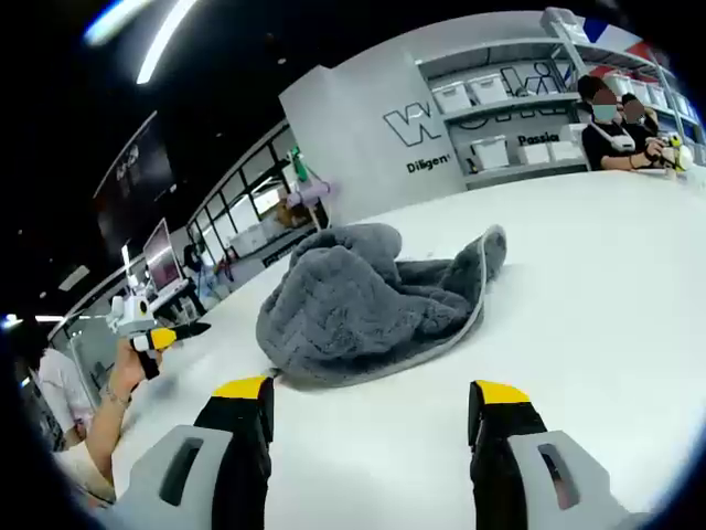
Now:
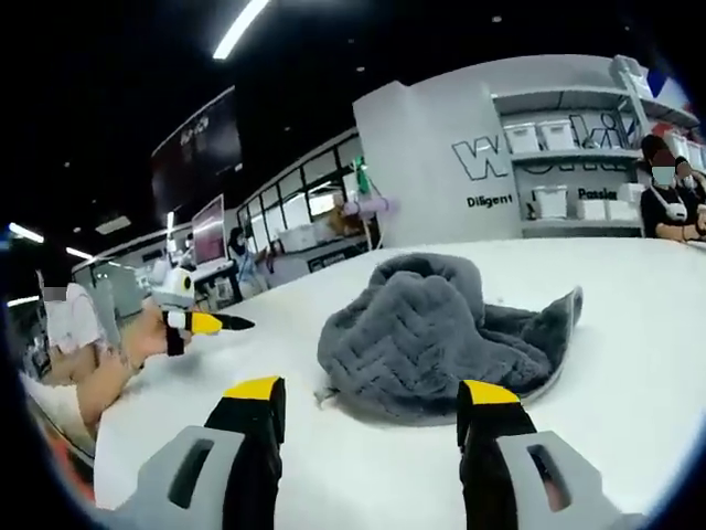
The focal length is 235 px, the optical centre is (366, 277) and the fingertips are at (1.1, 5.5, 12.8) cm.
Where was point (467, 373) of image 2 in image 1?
[374, 328]
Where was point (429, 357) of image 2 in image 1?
[335, 319]
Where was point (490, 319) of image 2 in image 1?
[408, 275]
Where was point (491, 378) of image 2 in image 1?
[402, 330]
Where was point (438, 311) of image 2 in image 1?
[338, 278]
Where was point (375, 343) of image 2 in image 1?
[292, 318]
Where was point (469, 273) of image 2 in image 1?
[374, 236]
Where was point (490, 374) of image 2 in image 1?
[399, 326]
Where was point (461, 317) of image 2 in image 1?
[364, 278]
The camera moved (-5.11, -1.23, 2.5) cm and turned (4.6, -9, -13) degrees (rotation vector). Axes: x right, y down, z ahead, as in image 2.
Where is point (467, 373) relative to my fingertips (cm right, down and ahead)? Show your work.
Same point in image 1: (374, 328)
Lens distortion: too large to triangulate
Depth ~ 15.3 cm
Right of the camera ~ 7.5 cm
Down from the camera ~ 7.2 cm
From the fingertips = (right, down, depth) - fingertips = (7.5, 7.2, 15.3) - (1.1, 5.5, 12.8) = (6.4, 1.7, 2.5) cm
Would closing now pinch that exact spot? no
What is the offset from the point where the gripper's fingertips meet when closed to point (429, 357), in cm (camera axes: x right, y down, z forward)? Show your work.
Same point in image 1: (335, 319)
Lens distortion: too large to triangulate
Depth ~ 16.1 cm
Right of the camera ~ 4.6 cm
Down from the camera ~ 5.9 cm
From the fingertips = (right, down, depth) - fingertips = (4.6, 5.9, 16.1) - (1.1, 5.5, 12.8) = (3.5, 0.4, 3.3) cm
Would closing now pinch that exact spot? no
